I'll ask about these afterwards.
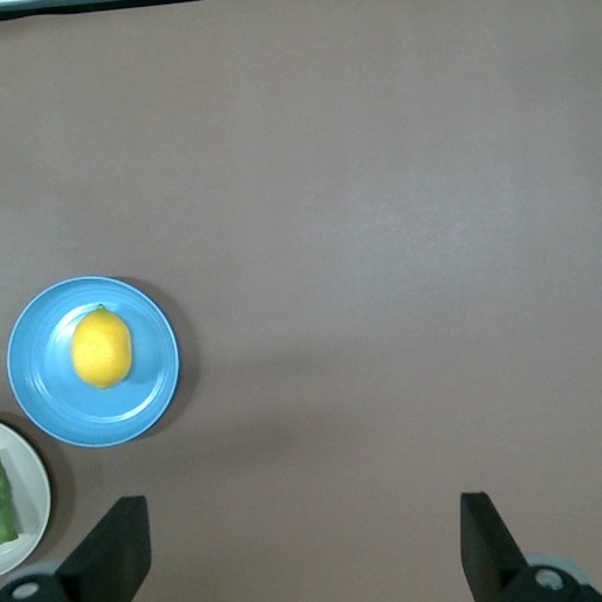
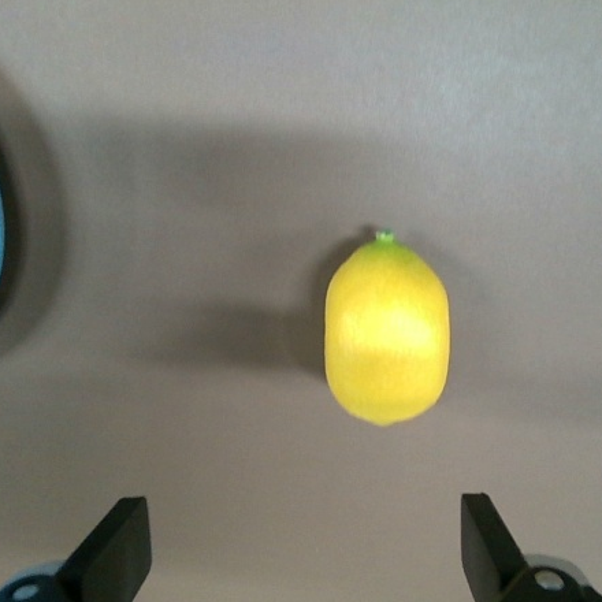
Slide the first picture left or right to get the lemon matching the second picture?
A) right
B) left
A
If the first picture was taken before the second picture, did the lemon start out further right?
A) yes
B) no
B
